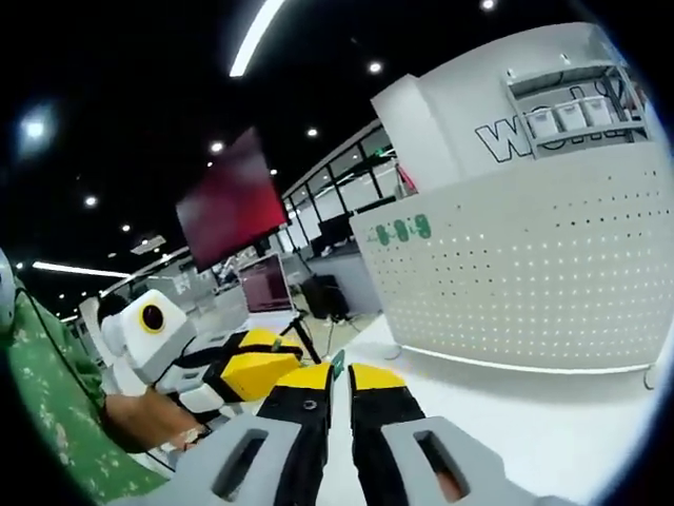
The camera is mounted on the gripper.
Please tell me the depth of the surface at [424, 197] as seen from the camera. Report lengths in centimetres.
I'd say 34.2 cm.
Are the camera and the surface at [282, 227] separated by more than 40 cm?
yes
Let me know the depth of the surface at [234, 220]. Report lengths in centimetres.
The depth is 70.8 cm.
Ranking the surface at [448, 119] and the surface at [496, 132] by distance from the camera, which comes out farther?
the surface at [448, 119]
